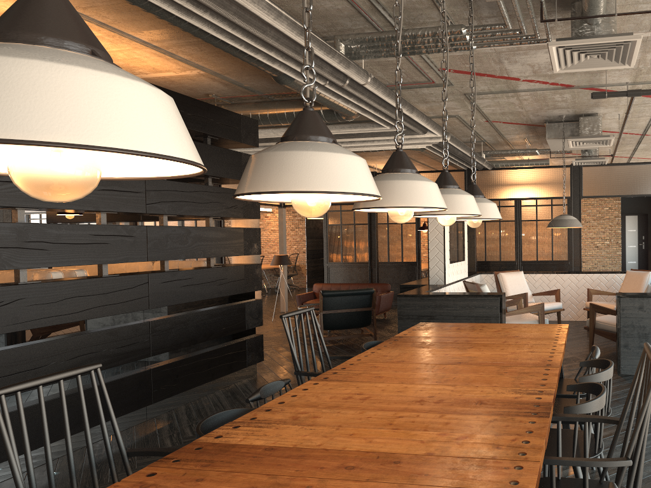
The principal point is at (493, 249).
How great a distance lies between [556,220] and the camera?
283 inches

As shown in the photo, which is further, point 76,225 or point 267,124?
point 267,124

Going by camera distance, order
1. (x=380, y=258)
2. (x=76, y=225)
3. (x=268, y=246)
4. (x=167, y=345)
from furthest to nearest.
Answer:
1. (x=268, y=246)
2. (x=380, y=258)
3. (x=167, y=345)
4. (x=76, y=225)

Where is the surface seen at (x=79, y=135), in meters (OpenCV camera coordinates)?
(-0.46, -0.13, 0.59)

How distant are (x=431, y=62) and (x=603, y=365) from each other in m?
3.33

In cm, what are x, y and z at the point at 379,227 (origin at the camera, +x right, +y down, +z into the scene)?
(-245, -47, 1143)

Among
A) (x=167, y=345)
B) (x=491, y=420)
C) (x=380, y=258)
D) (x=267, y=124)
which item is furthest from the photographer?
(x=380, y=258)

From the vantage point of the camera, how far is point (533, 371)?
258 cm

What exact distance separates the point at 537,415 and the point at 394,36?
2.94m

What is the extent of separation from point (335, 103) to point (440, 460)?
4.36 metres

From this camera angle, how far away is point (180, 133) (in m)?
0.72

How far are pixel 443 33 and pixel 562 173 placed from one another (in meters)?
7.20

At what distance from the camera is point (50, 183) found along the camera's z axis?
26.6 inches

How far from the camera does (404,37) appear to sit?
3.77 meters

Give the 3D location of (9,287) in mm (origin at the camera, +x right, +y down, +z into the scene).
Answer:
(-2958, 234, 3237)

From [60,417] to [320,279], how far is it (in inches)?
522

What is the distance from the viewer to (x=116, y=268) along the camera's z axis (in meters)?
5.49

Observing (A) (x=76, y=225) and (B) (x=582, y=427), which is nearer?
(B) (x=582, y=427)

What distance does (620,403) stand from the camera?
4526 mm

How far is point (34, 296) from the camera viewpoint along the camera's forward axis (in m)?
3.38

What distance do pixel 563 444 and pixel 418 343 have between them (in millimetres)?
1192

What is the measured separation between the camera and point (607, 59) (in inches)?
152

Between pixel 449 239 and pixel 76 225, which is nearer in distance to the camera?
pixel 76 225
